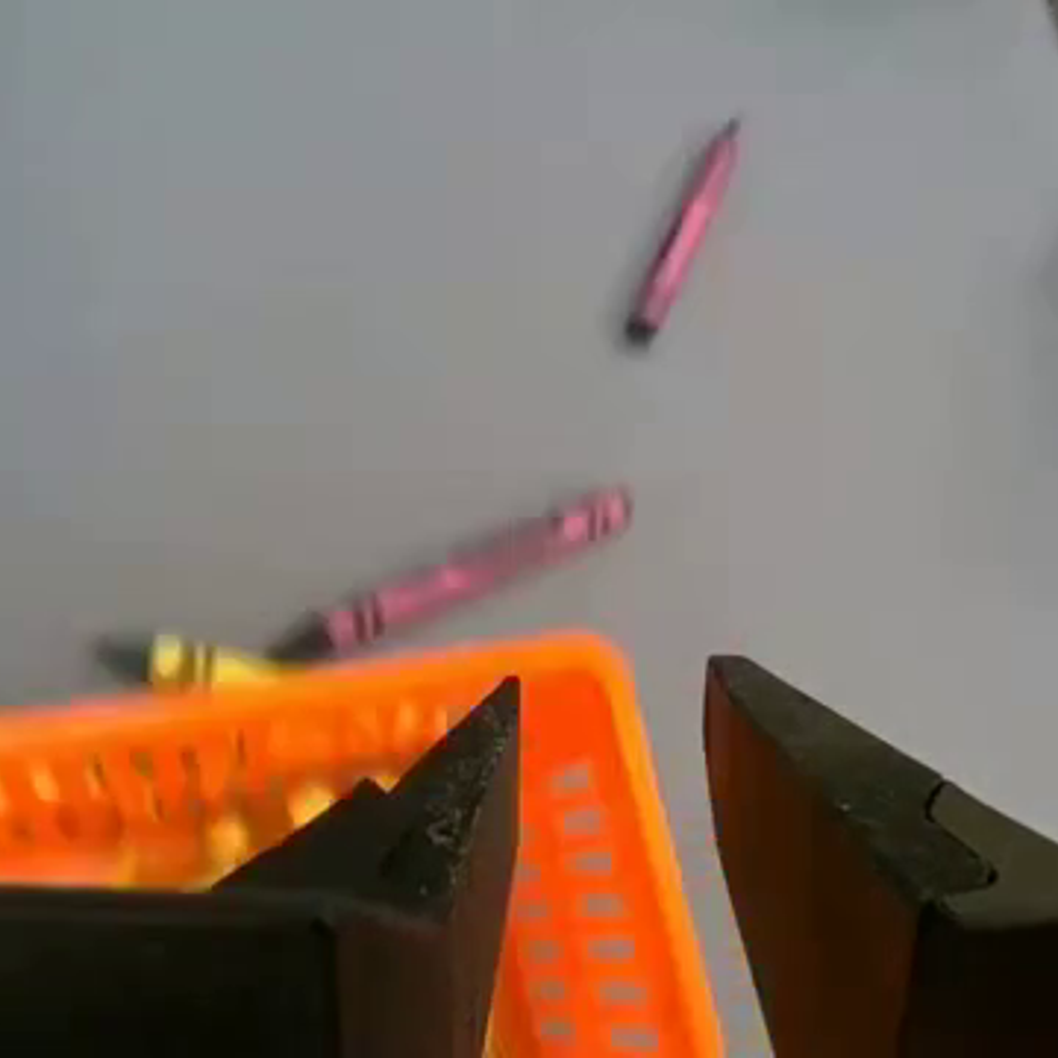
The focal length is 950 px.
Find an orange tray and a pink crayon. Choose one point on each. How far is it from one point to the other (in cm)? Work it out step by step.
Orange tray: at (92, 792), depth ≈ 15.0 cm
Pink crayon: at (583, 524), depth ≈ 22.7 cm
Offset across the image ≈ 9.5 cm
Depth offset = 22.7 - 15.0 = 7.7 cm
Total distance = √(offset across the image² + depth offset²) = √(9.5² + 7.7²) = 12.2 cm
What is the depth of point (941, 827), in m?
0.066
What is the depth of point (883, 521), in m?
0.263
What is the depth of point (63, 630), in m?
0.189
